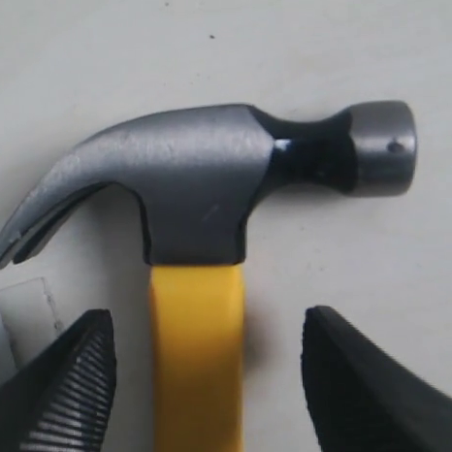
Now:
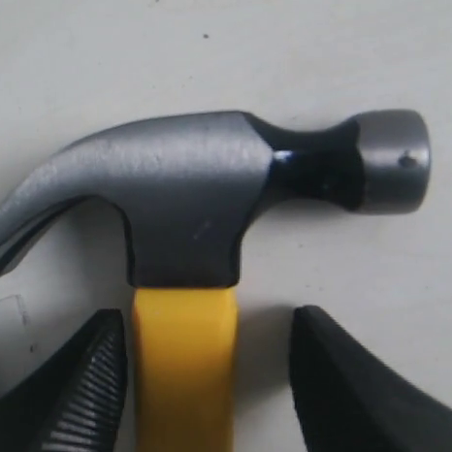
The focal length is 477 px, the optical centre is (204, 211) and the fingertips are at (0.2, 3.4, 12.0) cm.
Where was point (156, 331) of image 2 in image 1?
[171, 305]
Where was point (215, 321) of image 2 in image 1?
[224, 296]
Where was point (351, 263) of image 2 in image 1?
[348, 243]
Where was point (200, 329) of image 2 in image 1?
[210, 299]
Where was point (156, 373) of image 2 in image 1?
[171, 346]
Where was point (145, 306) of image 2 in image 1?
[160, 283]
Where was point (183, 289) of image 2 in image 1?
[195, 264]
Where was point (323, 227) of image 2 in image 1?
[322, 210]
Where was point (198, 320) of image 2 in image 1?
[209, 292]
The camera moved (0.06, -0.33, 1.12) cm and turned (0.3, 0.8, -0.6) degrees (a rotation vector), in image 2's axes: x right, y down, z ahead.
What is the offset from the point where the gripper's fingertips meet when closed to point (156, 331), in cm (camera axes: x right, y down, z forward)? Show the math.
Same point in image 1: (171, 305)
Lens distortion: small
With the camera's turn undone = (171, 305) rotated by (-0.3, -0.8, 0.6) degrees = (163, 307)
Parallax in y = 307 - 331 = -24 px
Pixels from centre = 307 - 211 = 96 px
Depth = (focal length * move down - pixels from centre * move ahead) / parallax = (477 * (-0.33) - 96 * 1.12) / (-24) = (-157.41 - 107.52) / (-24) = -264.93 / (-24) = 11.0 cm
Right of the camera = (x - centre x) * depth / focal length = (156 - 204) * 11.0 / 477 = -1.1 cm
Down from the camera = (y - centre y) * depth / focal length = (331 - 211) * 11.0 / 477 = 2.8 cm
From the fingertips = (right, down, depth) - fingertips = (-1.1, 2.8, 11.0) - (0.2, 3.4, 12.0) = (-1.3, -0.6, -1.0) cm
Is that point where the fingertips would close? yes
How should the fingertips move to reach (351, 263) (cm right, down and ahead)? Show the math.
Same point in image 1: (348, 243)
Lens distortion: small
With the camera's turn undone = (348, 243) rotated by (-0.3, -0.8, 0.6) degrees = (340, 247)
Parallax in y = 247 - 263 = -16 px
Pixels from centre = 247 - 211 = 36 px
Depth = (focal length * move down - pixels from centre * move ahead) / parallax = (477 * (-0.33) - 36 * 1.12) / (-16) = (-157.41 - 40.32) / (-16) = -197.73 / (-16) = 12.4 cm
Right of the camera = (x - centre x) * depth / focal length = (351 - 204) * 12.4 / 477 = 3.8 cm
Down from the camera = (y - centre y) * depth / focal length = (263 - 211) * 12.4 / 477 = 1.4 cm
From the fingertips = (right, down, depth) - fingertips = (3.8, 1.4, 12.4) - (0.2, 3.4, 12.0) = (3.6, -2.0, 0.4) cm
Is that point where the fingertips would close? no
